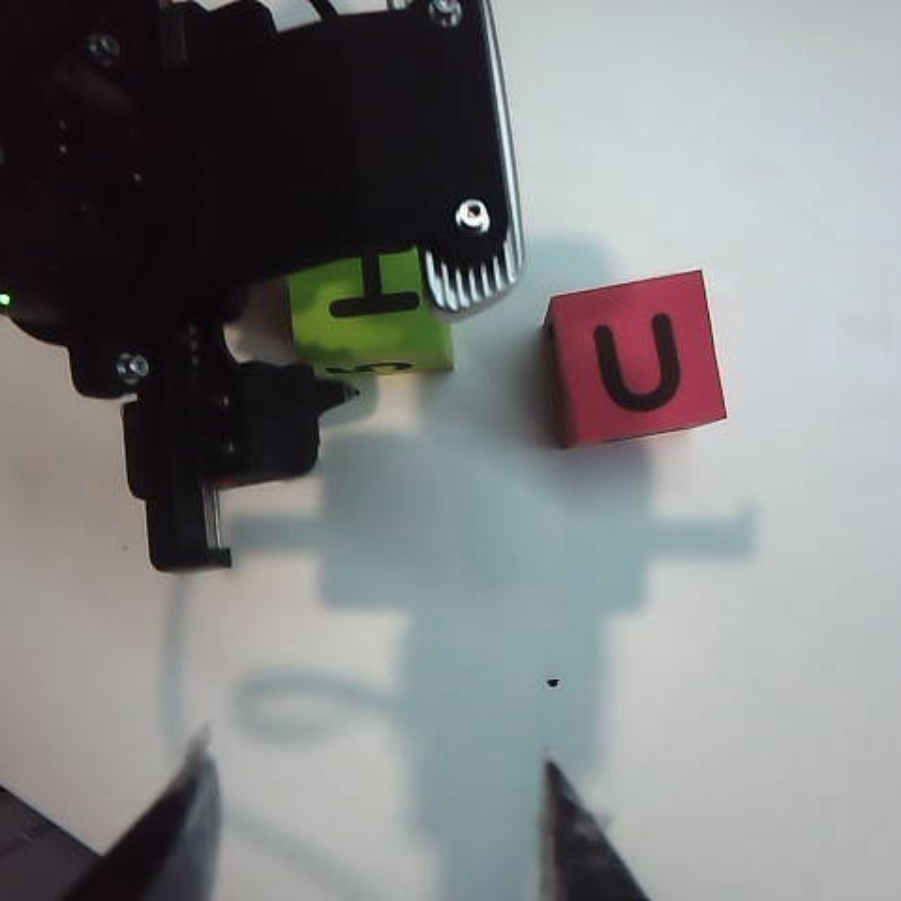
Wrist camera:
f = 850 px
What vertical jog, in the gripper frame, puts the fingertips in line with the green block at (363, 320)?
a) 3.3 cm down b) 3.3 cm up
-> a
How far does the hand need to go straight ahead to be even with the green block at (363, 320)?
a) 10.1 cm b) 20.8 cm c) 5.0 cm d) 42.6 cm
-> b
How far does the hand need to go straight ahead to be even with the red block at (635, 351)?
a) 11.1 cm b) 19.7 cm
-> b
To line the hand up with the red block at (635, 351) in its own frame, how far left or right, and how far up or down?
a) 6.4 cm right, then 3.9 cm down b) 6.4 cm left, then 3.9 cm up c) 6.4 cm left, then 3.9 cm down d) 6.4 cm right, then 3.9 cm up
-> a
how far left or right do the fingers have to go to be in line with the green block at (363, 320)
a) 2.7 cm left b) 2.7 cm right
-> a
